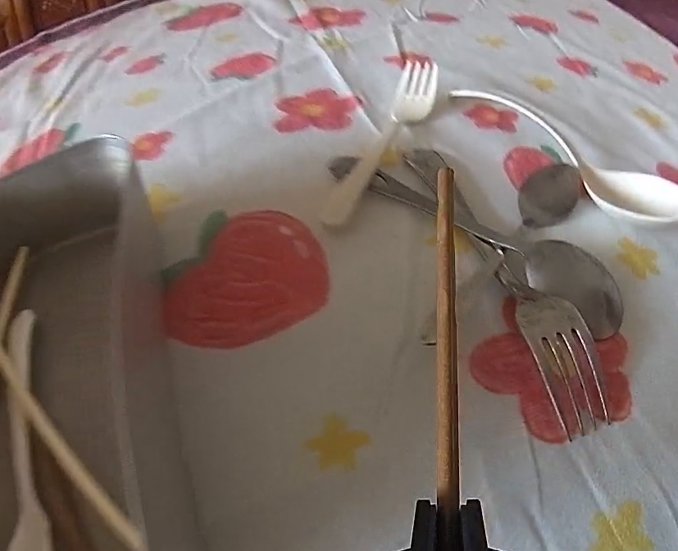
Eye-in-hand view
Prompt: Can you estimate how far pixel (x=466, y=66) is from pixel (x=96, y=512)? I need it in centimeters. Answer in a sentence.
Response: Between pixel (x=96, y=512) and pixel (x=466, y=66), the distance is 36.0 cm.

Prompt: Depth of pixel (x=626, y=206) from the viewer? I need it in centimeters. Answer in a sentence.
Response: Pixel (x=626, y=206) lies at roughly 24.4 cm from the camera.

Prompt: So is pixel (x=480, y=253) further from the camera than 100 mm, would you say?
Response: yes

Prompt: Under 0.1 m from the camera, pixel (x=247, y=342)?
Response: no

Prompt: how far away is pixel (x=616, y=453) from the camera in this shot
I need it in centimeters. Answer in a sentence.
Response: Relative to the camera, pixel (x=616, y=453) sits at a depth of 15.5 cm.

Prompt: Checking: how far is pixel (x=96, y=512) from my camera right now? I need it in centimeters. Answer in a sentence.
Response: Along the camera's viewing axis, pixel (x=96, y=512) is 15.4 cm out.

